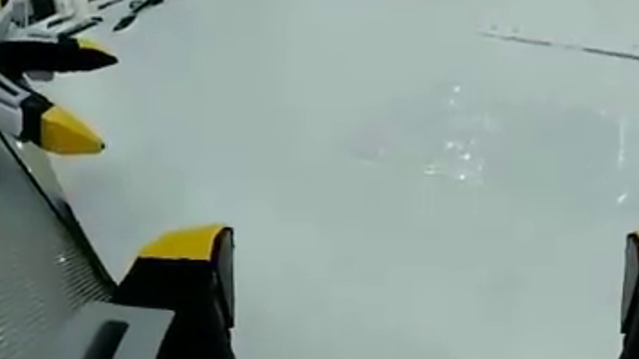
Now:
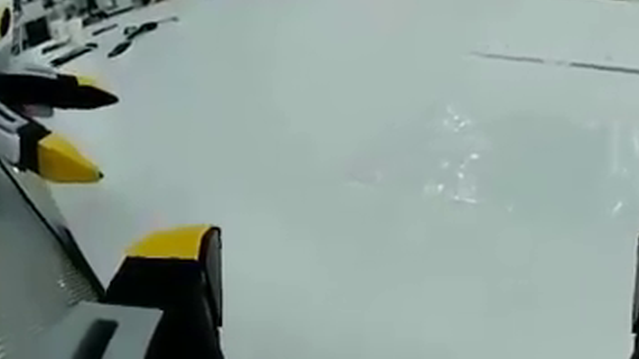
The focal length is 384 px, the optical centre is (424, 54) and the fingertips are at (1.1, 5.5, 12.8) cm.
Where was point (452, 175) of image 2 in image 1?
[456, 157]
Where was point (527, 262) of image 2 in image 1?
[527, 250]
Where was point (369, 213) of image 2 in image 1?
[370, 193]
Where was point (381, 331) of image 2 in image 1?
[379, 315]
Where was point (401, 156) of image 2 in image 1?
[405, 136]
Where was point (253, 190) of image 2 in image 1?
[255, 166]
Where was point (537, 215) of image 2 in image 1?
[539, 202]
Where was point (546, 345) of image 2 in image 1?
[538, 336]
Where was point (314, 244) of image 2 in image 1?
[315, 223]
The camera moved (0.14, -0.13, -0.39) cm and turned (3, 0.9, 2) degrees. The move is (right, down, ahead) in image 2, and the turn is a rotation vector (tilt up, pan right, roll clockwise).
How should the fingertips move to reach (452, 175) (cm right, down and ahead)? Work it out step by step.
Match in image 1: (456, 157)
Lens distortion: small
Corrected for the turn = (456, 157) rotated by (-3, -0.9, -2) degrees = (454, 178)
Parallax in y = 178 − 175 = 3 px, too small to triangulate
Depth ≈ 32.6 cm
Right of the camera ≈ 2.4 cm
Down from the camera ≈ 10.7 cm
From the fingertips = (right, down, depth) − fingertips = (2.4, 10.7, 32.6) − (1.1, 5.5, 12.8) = (1.3, 5.2, 19.8) cm
Between the fingers? no
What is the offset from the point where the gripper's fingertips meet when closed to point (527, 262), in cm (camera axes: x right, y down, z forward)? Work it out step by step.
Match in image 1: (527, 250)
Lens distortion: too large to triangulate
Depth ≈ 22.5 cm
Right of the camera ≈ 7.0 cm
Down from the camera ≈ 14.0 cm
From the fingertips = (right, down, depth) − fingertips = (7.0, 14.0, 22.5) − (1.1, 5.5, 12.8) = (5.9, 8.5, 9.7) cm
Between the fingers? no
